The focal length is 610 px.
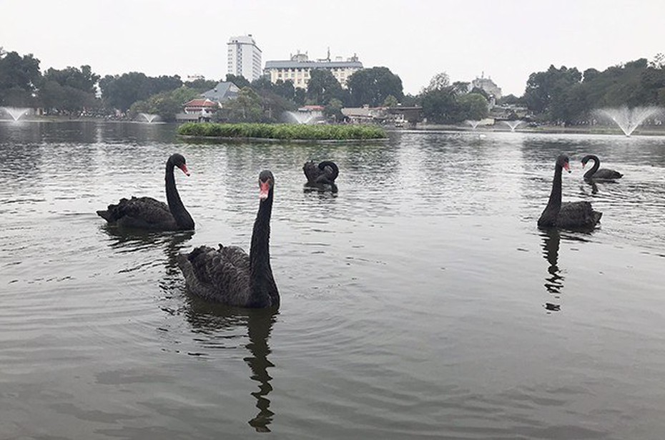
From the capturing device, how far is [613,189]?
17.9 m

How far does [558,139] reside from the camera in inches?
2333

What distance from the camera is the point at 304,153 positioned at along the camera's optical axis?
98.8 feet

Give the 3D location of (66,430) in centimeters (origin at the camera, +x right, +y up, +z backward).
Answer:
(-175, -138, -402)

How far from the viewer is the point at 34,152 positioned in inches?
1100

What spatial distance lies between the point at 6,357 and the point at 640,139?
65.1m

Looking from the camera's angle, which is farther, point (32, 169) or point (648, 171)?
point (648, 171)

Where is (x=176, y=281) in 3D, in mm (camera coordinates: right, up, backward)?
(-1894, -749, -7453)

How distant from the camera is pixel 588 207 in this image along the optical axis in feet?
37.0

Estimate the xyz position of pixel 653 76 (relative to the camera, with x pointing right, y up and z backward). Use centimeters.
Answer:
(4154, 1852, -7925)

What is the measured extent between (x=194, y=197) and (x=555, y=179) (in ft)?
27.2

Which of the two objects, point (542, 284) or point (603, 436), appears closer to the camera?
point (603, 436)

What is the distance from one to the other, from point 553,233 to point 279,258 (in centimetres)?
520

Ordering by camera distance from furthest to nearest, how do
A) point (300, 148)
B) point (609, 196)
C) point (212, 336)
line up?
point (300, 148) → point (609, 196) → point (212, 336)

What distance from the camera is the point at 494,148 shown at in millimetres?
41312

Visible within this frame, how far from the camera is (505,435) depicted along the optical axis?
161 inches

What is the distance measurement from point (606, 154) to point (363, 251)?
3058 centimetres

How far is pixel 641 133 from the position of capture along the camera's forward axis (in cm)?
7594

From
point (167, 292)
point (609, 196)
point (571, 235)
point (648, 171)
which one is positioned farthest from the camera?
point (648, 171)

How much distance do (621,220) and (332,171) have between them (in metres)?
7.90

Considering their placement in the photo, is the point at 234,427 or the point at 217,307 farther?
the point at 217,307

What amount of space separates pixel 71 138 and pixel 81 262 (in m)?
38.5

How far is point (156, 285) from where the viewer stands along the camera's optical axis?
7.24 meters
